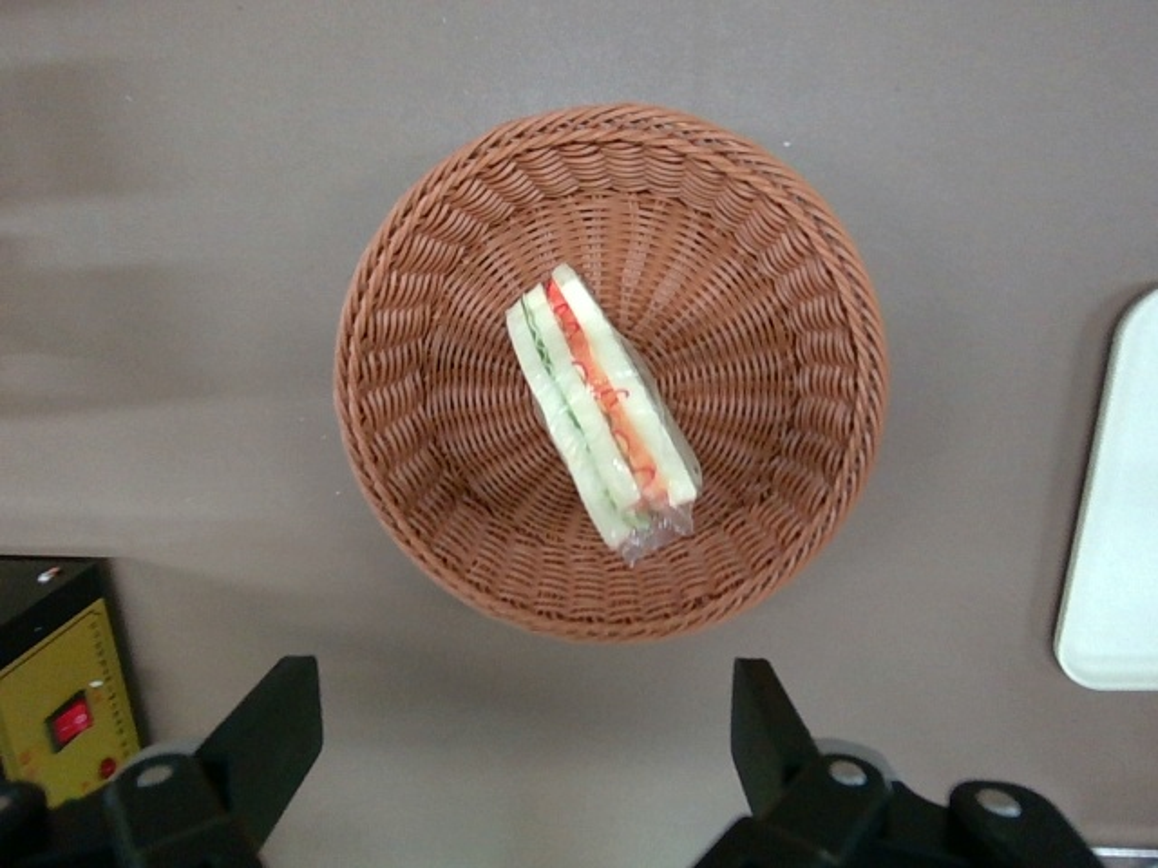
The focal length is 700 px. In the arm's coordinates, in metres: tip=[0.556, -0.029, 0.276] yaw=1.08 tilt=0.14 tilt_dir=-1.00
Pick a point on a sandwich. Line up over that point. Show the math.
Sandwich: at (599, 413)
Spot straight below the gripper: (580, 451)
Gap right in the picture ≈ 0.009 m
Gap up in the picture ≈ 0.016 m
Picture right, in the arm's axes = (cos(yaw), sin(yaw)) = (cos(1.08), sin(1.08)) = (0.471, 0.882)
Picture up, in the arm's axes = (-sin(yaw), cos(yaw)) = (-0.882, 0.471)
Move = gap right × picture right + gap up × picture up = 0.009 × (0.471, 0.882) + 0.016 × (-0.882, 0.471) = (-0.010, 0.015) m
Goal = tip + move = (0.556, -0.029) + (-0.010, 0.015) = (0.546, -0.014) m
Length of the move = √((-0.010)² + 0.015²) = 0.018 m
Lined up before the move (within 0.02 m)? 0.018 < 0.02, so yes
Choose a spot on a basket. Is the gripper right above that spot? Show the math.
Basket: at (435, 272)
Spot straight below the gripper: (580, 451)
Gap right in the picture ≈ -0.085 m
Gap up in the picture ≈ 0.078 m
Picture right, in the arm's axes = (cos(yaw), sin(yaw)) = (cos(1.08), sin(1.08)) = (0.471, 0.882)
Picture up, in the arm's axes = (-sin(yaw), cos(yaw)) = (-0.882, 0.471)
Move = gap right × picture right + gap up × picture up = -0.085 × (0.471, 0.882) + 0.078 × (-0.882, 0.471) = (-0.109, -0.038) m
Goal = tip + move = (0.556, -0.029) + (-0.109, -0.038) = (0.447, -0.067) m
Length of the move = √((-0.109)² + (-0.038)²) = 0.115 m
Lined up (within 0.02 m)? 0.115 ≥ 0.02, so no
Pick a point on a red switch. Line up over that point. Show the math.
Red switch: at (62, 717)
Spot straight below the gripper: (580, 451)
Gap right in the picture ≈ -0.332 m
Gap up in the picture ≈ -0.190 m
Picture right, in the arm's axes = (cos(yaw), sin(yaw)) = (cos(1.08), sin(1.08)) = (0.471, 0.882)
Picture up, in the arm's axes = (-sin(yaw), cos(yaw)) = (-0.882, 0.471)
Move = gap right × picture right + gap up × picture up = -0.332 × (0.471, 0.882) + (-0.190) × (-0.882, 0.471) = (0.011, -0.382) m
Goal = tip + move = (0.556, -0.029) + (0.011, -0.382) = (0.567, -0.411) m
Length of the move = √(0.011² + (-0.382)²) = 0.382 m
Lined up before the move (within 0.02 m)? 0.382 ≥ 0.02, so no
